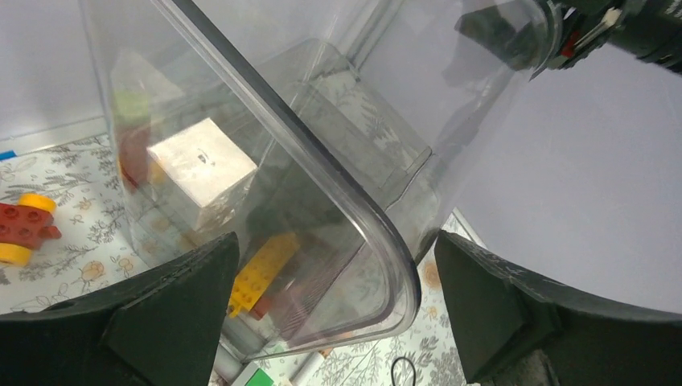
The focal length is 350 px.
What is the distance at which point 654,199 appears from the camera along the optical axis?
1.422 ft

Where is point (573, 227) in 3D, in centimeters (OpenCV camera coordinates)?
(34.9, 4.6, 51.7)

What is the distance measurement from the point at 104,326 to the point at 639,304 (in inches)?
25.86

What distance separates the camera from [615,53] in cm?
40.1

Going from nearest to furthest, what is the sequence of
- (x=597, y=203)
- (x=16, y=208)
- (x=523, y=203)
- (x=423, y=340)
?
1. (x=16, y=208)
2. (x=423, y=340)
3. (x=597, y=203)
4. (x=523, y=203)

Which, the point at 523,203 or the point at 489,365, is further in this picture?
the point at 523,203

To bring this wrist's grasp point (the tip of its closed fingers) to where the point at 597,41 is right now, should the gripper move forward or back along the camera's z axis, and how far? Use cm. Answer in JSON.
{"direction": "forward", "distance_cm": 7.5}

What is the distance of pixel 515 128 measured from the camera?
0.516 metres

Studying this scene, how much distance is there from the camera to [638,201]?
446 millimetres

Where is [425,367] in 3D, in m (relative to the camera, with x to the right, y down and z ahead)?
(0.103, 0.213, 0.431)

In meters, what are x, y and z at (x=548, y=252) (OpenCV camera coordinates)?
(0.336, 0.092, 0.562)

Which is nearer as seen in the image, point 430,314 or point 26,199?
point 26,199

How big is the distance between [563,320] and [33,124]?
18.33 inches

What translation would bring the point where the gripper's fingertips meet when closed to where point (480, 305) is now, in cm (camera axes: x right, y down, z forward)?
(4.3, 1.4, -4.6)

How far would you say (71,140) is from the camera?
36.9 cm

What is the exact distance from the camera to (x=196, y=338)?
104 mm

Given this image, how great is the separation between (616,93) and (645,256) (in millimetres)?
227

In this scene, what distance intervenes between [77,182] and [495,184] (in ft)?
1.890

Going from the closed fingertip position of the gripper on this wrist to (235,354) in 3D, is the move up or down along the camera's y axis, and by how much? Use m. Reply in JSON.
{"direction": "down", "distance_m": 0.125}

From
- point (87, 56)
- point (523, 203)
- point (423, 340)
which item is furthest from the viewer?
point (523, 203)

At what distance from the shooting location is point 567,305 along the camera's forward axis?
0.068 meters

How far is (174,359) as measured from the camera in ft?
0.298

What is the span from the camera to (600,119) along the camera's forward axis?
437 millimetres

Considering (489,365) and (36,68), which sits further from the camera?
(36,68)

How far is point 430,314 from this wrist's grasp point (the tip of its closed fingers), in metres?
0.368

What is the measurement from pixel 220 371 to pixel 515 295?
0.313m

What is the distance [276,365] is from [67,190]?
27.8 cm
